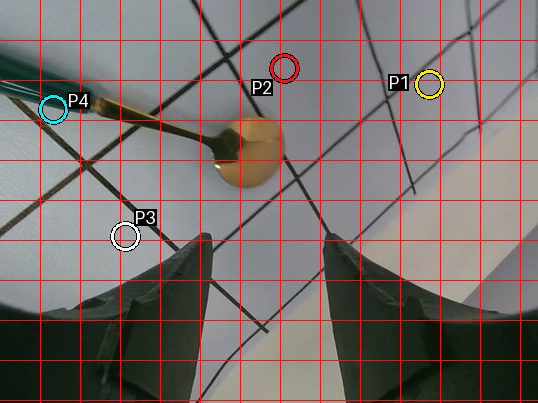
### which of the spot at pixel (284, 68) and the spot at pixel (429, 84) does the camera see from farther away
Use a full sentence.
As for the spot at pixel (284, 68) and the spot at pixel (429, 84), the farther away is the spot at pixel (429, 84).

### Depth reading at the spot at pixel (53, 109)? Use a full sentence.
Seen from the camera, the spot at pixel (53, 109) lies at a depth of 13.2 centimetres.

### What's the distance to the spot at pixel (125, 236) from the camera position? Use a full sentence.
Along the camera's viewing axis, the spot at pixel (125, 236) is 16.7 centimetres out.

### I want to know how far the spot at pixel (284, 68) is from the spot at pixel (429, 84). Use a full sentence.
The distance of the spot at pixel (284, 68) from the spot at pixel (429, 84) is about 12.1 centimetres.

